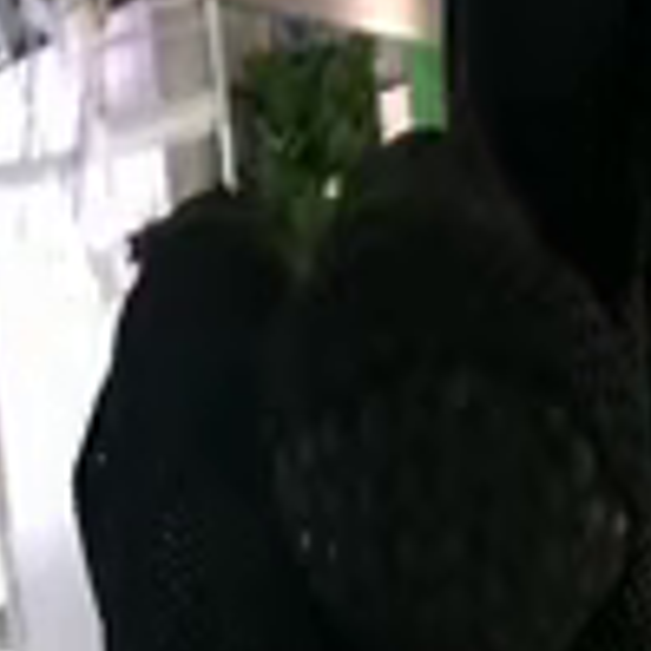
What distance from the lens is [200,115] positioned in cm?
255.4

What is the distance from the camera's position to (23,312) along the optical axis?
298.5cm

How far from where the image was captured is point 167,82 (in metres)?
2.597

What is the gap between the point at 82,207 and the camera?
2.759m

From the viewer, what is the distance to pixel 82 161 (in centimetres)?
272.1

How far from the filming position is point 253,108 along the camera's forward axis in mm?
2822

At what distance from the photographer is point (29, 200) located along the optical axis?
9.608 ft

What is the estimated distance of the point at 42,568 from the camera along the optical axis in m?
3.047

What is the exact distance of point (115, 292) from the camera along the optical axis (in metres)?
2.753

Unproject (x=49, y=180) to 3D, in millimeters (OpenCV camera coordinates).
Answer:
(-924, -282, 2776)
